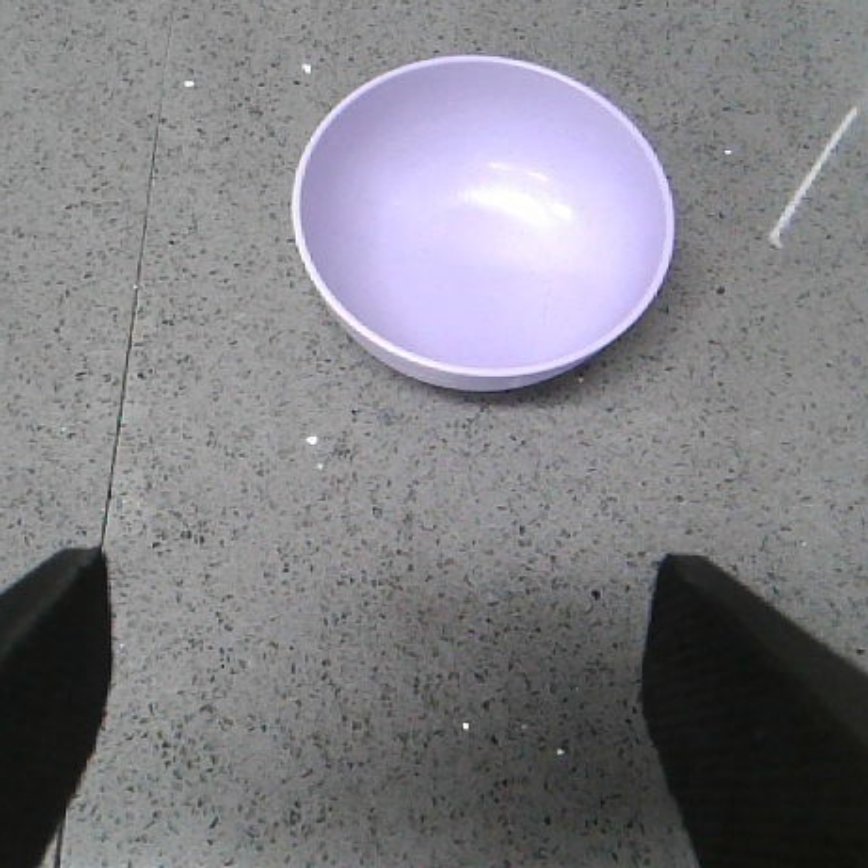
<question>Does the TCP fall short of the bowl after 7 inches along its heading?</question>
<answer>Yes</answer>
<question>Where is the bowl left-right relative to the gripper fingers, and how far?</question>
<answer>Close to 1.6 inches to the right.</answer>
